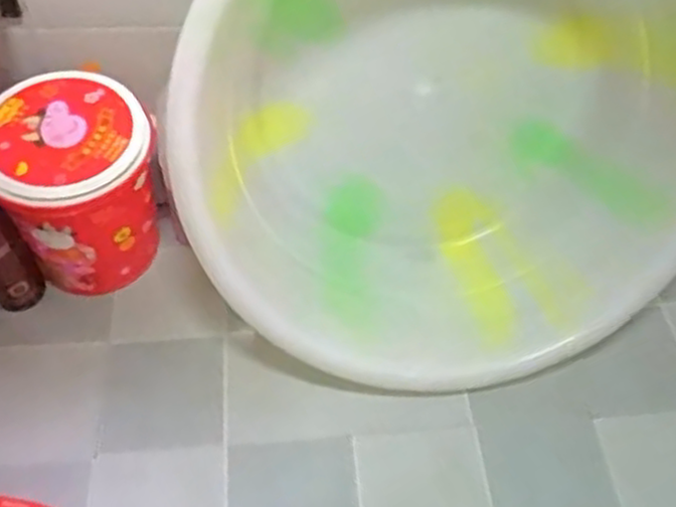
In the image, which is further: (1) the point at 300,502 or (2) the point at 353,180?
(2) the point at 353,180

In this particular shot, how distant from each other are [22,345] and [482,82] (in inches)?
28.35

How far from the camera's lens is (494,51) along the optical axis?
0.998 metres

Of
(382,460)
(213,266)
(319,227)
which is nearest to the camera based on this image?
(213,266)

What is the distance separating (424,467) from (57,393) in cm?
46.4

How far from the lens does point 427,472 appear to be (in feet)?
2.880

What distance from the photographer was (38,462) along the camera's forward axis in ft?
2.915

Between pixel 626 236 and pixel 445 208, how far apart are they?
24.7cm

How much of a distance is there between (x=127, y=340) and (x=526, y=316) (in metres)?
0.527

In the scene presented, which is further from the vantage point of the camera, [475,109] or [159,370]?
[475,109]

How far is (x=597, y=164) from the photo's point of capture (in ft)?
3.206

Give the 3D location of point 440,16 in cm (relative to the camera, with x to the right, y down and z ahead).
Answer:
(13.7, -31.8, 96.4)

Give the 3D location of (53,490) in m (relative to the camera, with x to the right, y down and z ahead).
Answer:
(-0.326, 0.269, 0.865)

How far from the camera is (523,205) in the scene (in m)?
1.040

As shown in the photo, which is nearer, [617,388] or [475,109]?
[617,388]

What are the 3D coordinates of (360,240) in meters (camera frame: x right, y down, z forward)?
(0.031, -0.019, 1.019)

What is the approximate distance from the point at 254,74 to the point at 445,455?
20.52 inches

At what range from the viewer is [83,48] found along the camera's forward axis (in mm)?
968

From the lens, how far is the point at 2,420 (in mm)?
923

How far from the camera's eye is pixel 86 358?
0.967 m

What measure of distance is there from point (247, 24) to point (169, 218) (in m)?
0.307

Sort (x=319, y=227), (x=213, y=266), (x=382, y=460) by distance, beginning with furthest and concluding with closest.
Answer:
(x=319, y=227), (x=382, y=460), (x=213, y=266)

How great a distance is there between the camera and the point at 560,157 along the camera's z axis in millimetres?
1007
